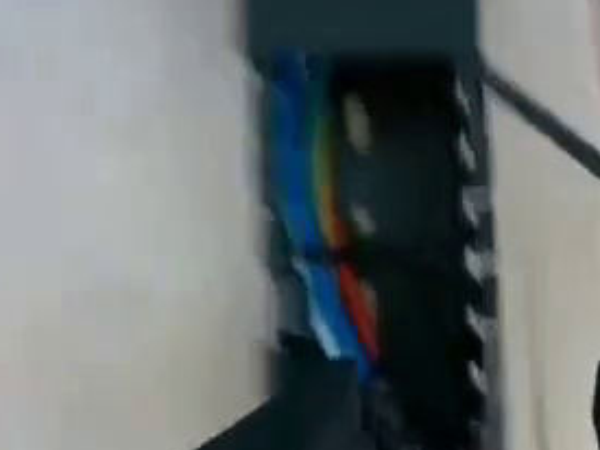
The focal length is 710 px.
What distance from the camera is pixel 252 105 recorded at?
0.656 ft

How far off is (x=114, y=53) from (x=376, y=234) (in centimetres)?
8.4

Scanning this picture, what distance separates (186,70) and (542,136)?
0.102 metres

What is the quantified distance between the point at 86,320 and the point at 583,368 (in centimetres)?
13.9

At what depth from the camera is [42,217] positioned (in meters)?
0.194

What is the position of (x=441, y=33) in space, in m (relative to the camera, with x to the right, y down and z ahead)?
(0.031, -0.041, 0.153)

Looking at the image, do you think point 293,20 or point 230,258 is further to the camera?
point 230,258

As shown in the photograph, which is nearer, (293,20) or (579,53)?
(293,20)

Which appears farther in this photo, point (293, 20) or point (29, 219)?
point (29, 219)

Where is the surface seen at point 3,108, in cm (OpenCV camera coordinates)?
(-7.4, -2.9, 19.6)

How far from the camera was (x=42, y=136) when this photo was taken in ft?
0.643

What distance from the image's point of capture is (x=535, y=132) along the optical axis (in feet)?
0.664

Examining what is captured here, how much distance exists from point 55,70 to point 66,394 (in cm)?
8.3

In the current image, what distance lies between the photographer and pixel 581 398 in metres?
0.197

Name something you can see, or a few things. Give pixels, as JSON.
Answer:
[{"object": "cables", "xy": [328, 219]}]

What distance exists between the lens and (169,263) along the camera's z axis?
0.195 meters

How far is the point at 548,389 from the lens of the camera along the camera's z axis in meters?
0.196

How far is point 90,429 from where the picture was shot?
187 millimetres
